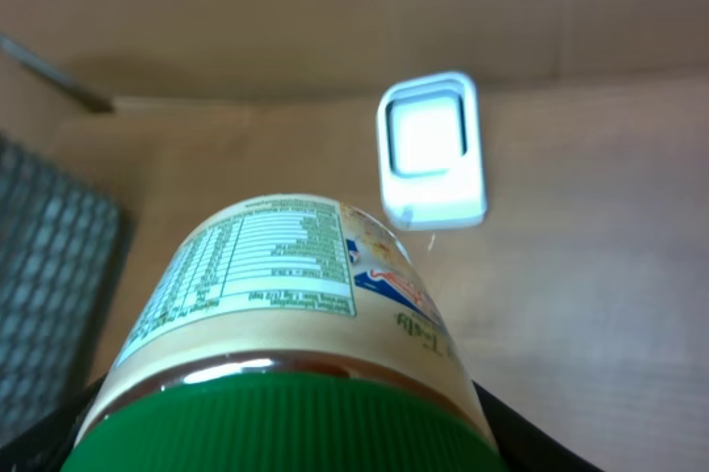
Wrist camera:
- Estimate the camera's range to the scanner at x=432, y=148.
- Estimated at 38.9 cm.
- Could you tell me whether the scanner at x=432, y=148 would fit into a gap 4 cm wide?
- No.
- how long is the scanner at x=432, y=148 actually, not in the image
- Roughly 14.6 cm.
